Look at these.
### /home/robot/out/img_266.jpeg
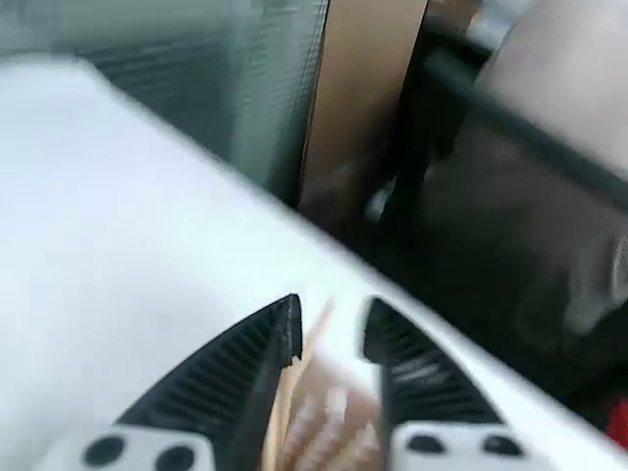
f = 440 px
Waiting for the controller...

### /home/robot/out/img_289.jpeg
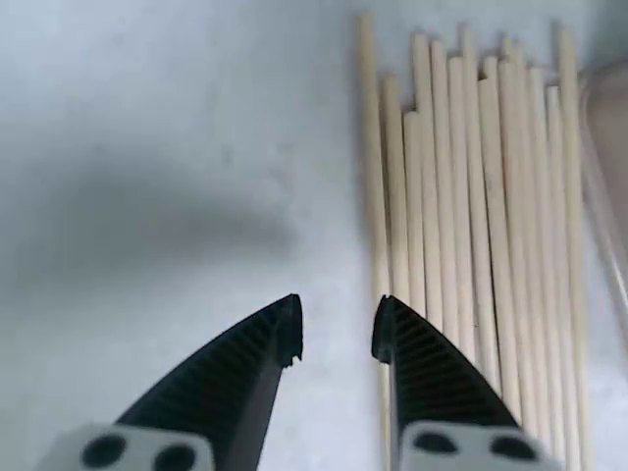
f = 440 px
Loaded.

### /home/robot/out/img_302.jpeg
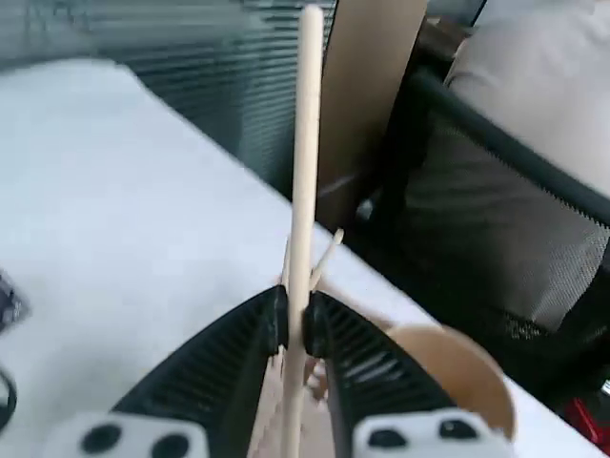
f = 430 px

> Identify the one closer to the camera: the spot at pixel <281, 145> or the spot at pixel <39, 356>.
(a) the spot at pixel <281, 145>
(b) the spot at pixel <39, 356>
b
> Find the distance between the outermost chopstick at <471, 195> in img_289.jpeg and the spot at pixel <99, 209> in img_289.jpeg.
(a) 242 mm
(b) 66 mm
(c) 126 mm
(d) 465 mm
c
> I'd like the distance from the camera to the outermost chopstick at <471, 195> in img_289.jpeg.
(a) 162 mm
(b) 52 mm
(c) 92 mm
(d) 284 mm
a
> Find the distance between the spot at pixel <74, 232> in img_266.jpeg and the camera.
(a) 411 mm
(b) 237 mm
a
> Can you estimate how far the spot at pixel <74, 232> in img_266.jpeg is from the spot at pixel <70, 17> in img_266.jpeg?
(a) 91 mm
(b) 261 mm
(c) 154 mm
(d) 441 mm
d
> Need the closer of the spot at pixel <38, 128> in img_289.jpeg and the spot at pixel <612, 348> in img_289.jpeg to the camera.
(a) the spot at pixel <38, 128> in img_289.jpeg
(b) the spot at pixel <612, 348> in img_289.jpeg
a
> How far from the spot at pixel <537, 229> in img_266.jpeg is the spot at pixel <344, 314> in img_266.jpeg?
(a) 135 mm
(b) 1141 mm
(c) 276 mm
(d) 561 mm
c
